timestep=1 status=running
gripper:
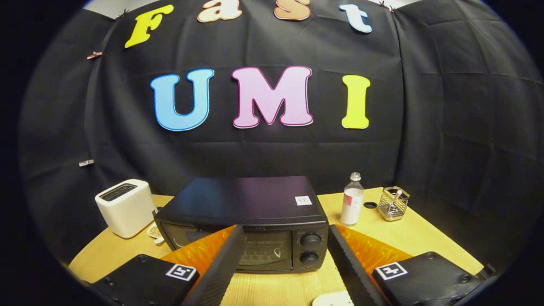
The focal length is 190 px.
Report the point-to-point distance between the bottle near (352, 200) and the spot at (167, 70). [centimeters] 100.3 cm
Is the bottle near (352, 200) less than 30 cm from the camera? No
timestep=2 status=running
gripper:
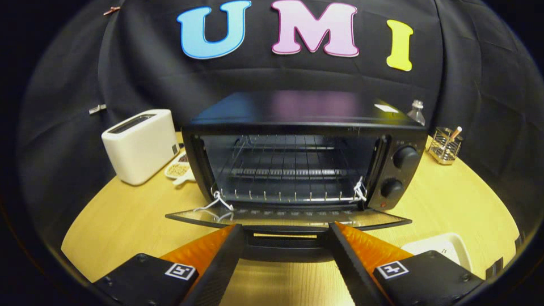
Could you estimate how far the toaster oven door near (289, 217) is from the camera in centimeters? 29.0 cm
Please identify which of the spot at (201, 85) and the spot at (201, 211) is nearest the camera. The spot at (201, 211)
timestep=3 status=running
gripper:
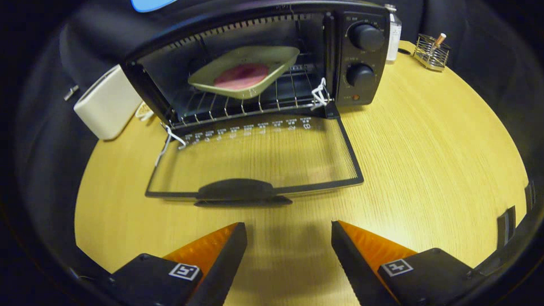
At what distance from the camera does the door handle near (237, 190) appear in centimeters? 17.3 cm
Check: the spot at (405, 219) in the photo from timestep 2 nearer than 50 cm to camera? Yes
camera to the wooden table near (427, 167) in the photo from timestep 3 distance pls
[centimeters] 18.2 cm
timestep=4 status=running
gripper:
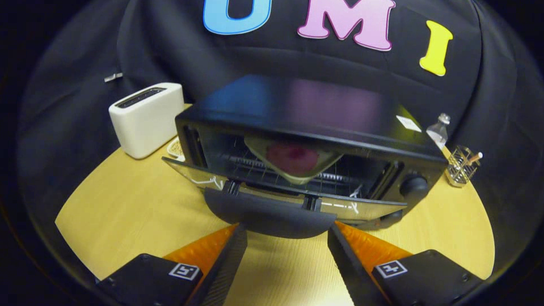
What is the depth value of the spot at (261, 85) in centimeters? 28.8 cm
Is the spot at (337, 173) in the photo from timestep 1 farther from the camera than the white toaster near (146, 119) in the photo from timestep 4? Yes
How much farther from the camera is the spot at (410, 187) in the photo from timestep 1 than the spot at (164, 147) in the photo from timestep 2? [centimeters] 46.6 cm
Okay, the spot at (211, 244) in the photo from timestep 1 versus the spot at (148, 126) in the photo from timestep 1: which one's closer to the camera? The spot at (211, 244) in the photo from timestep 1
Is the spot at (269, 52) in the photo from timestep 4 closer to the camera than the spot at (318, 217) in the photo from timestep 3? No
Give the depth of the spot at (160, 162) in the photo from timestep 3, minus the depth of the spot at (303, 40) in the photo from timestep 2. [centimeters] -34.2 cm
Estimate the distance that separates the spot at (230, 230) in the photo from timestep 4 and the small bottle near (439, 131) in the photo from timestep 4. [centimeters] 50.5 cm
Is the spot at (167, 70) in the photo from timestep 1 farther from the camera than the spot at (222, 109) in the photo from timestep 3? Yes
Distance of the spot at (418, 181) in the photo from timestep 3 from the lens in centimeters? 17.5 cm
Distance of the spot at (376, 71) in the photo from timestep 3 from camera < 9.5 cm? No
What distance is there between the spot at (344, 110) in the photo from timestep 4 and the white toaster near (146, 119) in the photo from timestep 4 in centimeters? 41.7 cm
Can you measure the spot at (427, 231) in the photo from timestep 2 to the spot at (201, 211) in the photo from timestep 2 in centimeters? 41.5 cm
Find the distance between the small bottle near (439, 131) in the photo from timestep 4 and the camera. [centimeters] 32.0 cm
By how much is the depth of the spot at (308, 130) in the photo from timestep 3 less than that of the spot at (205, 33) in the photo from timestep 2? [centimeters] 31.2 cm
